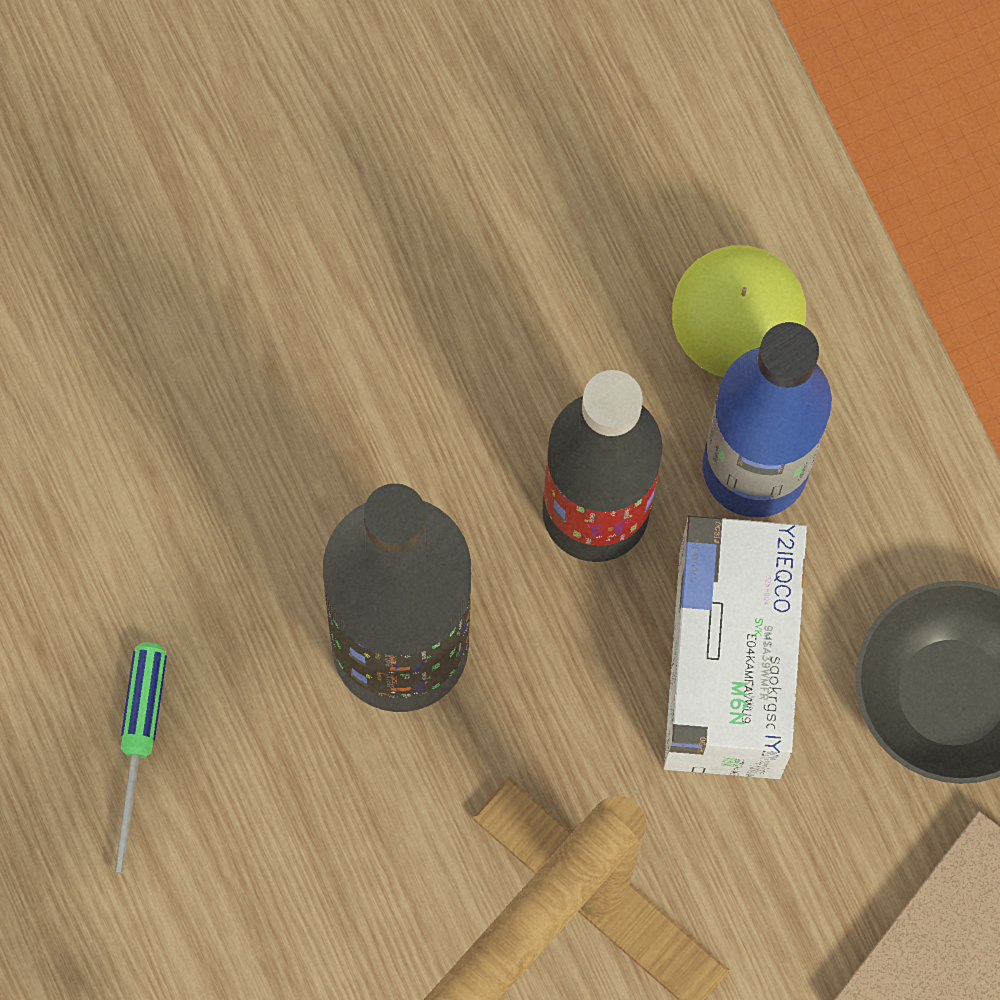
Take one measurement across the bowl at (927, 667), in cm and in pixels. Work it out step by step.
Real size ≈ 10.6 cm
Edge pixels: (927, 585), (927, 777)
Size in the image = 777 − 585 = 192 px
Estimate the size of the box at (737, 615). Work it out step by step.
Real size ≈ 14.2 cm
Edge pixels: (726, 774), (745, 520)
Size in the image = √((745 − 726)² + (774 − 520)²) = 255 px
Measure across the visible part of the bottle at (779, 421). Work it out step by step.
Real size ≈ 5.9 cm
Edge pixels: (715, 405), (823, 432)
Size in the image = √((823 − 715)² + (432 − 405)²) = 111 px
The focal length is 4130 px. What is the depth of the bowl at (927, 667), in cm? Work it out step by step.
Distance = focal length × real size / size in the image = 4130 × 10.6 / 192 = 228.0 cm
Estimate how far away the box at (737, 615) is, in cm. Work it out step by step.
Distance = focal length × real size / size in the image = 4130 × 14.2 / 255 = 230.0 cm
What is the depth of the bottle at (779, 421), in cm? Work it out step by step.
Distance = focal length × real size / size in the image = 4130 × 5.9 / 111 = 219.5 cm
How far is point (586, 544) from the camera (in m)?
2.265
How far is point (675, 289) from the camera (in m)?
2.342
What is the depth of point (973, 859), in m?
2.242
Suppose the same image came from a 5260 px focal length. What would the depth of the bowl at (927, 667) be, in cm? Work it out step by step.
Distance = focal length × real size / size in the image = 5260 × 10.6 / 192 = 290.4 cm
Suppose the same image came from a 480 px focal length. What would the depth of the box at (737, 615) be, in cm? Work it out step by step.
Distance = focal length × real size / size in the image = 480 × 14.2 / 255 = 26.7 cm
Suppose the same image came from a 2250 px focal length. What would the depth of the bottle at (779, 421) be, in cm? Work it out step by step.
Distance = focal length × real size / size in the image = 2250 × 5.9 / 111 = 119.6 cm
